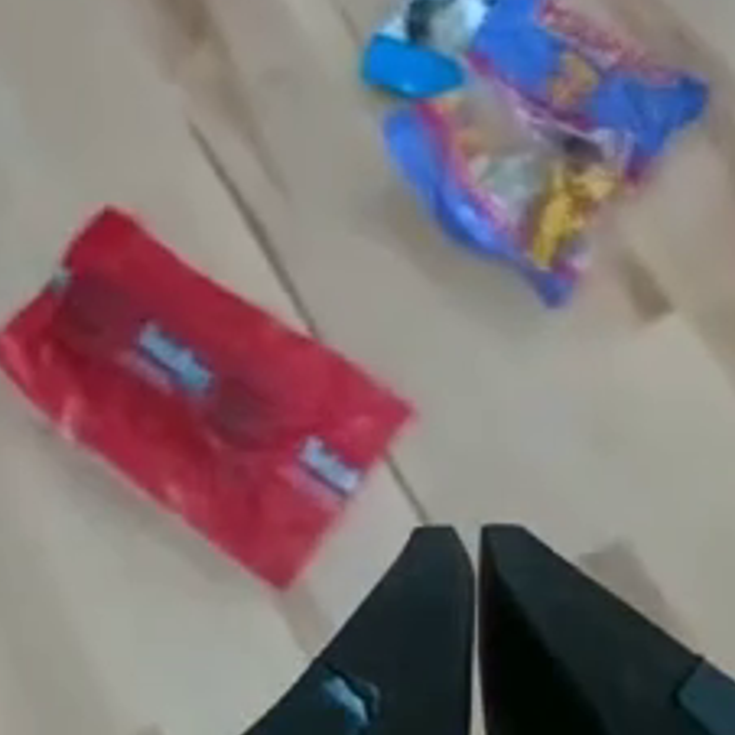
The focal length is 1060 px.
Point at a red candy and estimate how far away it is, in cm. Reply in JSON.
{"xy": [226, 411], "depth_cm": 28.8}
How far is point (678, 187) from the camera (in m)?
0.289
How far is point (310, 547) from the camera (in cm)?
28.0
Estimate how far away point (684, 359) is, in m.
0.280
